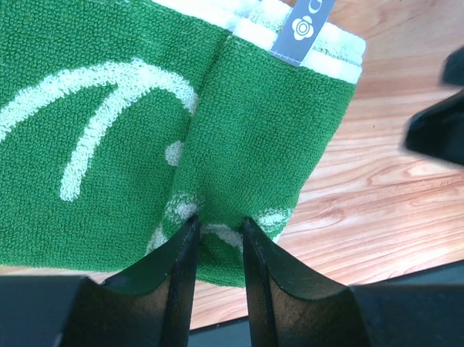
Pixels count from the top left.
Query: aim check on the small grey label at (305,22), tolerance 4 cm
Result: No
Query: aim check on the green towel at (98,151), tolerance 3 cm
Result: No
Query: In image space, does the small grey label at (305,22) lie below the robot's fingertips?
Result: No.
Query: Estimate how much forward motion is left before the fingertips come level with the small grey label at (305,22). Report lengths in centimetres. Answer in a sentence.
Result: Along the gripper's pointing direction, the small grey label at (305,22) lies ahead of the fingertips by 3.2 cm.
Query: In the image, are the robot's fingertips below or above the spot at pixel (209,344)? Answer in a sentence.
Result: In the image, the robot's fingertips are above the spot at pixel (209,344).
